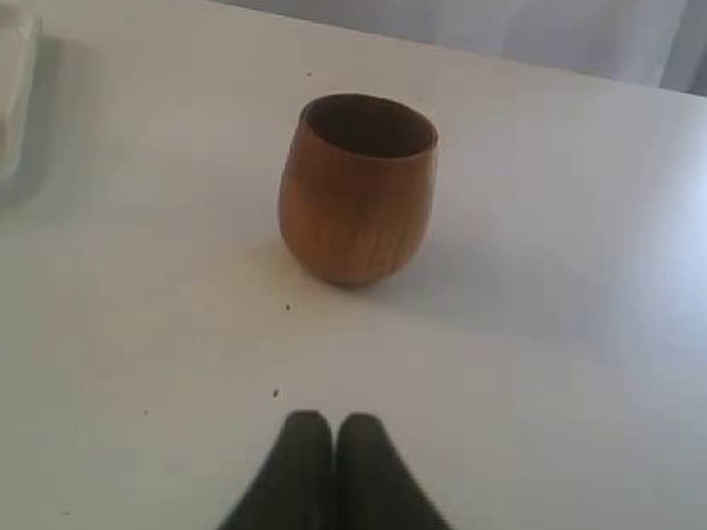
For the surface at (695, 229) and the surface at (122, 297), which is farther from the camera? The surface at (695, 229).
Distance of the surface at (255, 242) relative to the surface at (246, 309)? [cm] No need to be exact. I'd say 6 cm.
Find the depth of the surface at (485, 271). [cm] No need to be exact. I'd estimate 46 cm.
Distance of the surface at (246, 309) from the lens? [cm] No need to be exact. It's 40 cm away.
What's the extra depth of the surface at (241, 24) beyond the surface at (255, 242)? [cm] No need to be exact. 27 cm more distance.
